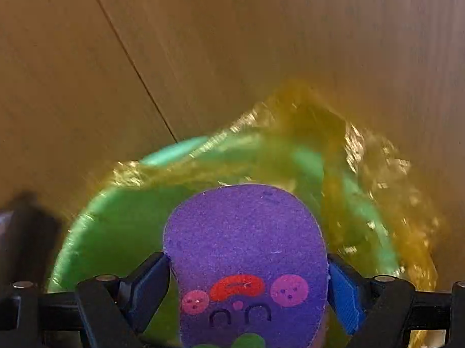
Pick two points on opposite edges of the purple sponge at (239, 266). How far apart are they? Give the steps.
True span ~ 5.7 cm
Endpoints: (171, 265), (327, 269)
Span in pixels = sqrt((327 - 171)**2 + (269 - 265)**2) = 156 px
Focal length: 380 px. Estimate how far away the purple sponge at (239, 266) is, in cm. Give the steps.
Distance from the camera = focal length * true span / span in pixels = 380 * 5.7 / 156 = 13.9 cm
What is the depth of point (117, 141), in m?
0.37
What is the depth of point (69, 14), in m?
0.27
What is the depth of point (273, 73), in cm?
30.3
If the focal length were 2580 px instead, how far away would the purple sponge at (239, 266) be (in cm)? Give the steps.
Distance from the camera = focal length * true span / span in pixels = 2580 * 5.7 / 156 = 94.3 cm
